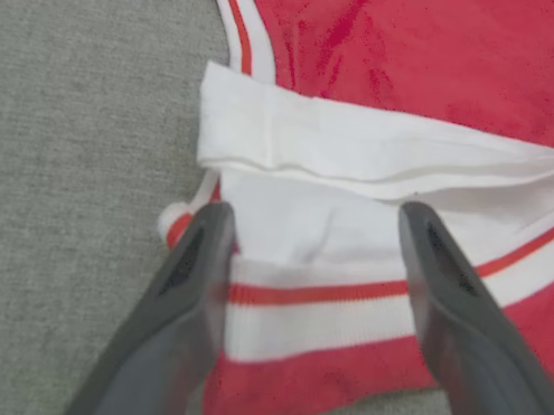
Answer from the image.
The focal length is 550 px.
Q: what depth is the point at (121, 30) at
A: 20.2 cm.
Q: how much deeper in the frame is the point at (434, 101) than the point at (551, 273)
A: 3.1 cm.
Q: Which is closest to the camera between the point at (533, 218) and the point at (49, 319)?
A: The point at (49, 319).
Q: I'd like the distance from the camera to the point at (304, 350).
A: 14.0 cm.
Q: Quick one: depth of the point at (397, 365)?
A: 14.3 cm.
